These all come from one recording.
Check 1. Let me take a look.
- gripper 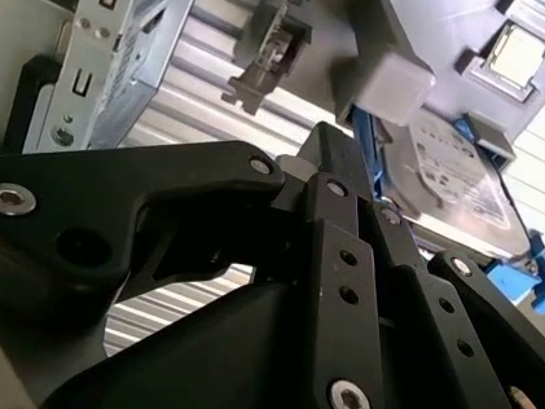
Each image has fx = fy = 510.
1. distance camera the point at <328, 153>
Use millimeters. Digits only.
141
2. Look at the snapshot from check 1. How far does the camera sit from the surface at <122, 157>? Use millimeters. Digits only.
92
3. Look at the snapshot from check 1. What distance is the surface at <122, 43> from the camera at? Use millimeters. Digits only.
190
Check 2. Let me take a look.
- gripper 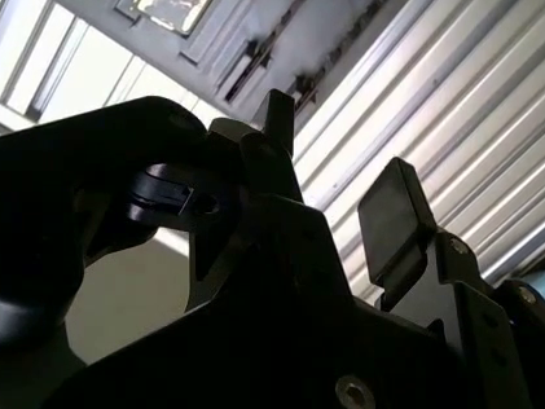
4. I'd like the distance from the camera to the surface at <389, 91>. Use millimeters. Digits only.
316
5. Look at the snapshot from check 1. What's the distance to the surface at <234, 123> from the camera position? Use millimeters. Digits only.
393
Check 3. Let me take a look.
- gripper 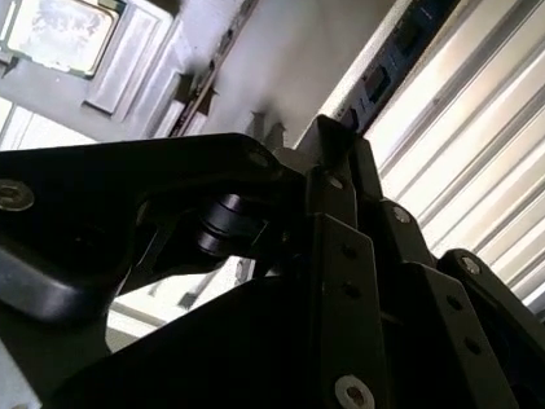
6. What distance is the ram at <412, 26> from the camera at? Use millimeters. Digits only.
137
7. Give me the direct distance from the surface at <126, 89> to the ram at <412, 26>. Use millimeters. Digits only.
124
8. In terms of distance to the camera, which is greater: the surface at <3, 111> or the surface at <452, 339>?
surface at <3, 111>
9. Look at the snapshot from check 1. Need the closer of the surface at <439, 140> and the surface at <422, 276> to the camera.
surface at <422, 276>
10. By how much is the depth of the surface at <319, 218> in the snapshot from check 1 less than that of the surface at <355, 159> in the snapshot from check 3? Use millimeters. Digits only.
35
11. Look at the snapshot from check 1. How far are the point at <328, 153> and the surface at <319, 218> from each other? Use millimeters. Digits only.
43
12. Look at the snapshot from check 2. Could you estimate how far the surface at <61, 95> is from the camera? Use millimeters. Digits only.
334
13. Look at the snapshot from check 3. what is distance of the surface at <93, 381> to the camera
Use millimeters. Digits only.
64
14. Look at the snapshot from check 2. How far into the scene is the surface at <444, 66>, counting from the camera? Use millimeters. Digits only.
306
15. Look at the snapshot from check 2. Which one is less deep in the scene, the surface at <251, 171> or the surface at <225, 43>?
surface at <251, 171>
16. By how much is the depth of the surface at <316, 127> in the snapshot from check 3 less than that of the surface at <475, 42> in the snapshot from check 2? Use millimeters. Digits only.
148
